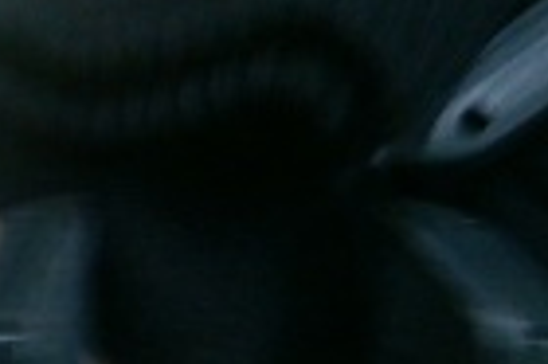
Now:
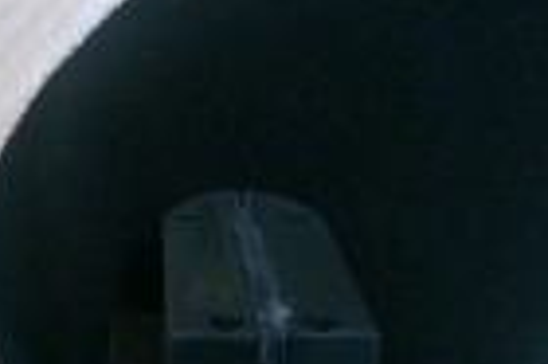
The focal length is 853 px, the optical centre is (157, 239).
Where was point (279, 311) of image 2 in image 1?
on the gripper
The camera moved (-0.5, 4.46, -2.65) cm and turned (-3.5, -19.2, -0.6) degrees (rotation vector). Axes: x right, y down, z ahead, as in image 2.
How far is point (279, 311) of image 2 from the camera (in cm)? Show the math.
Same point in image 1: it moves with the camera, so can't triangulate
Depth by eye: about 7.8 cm
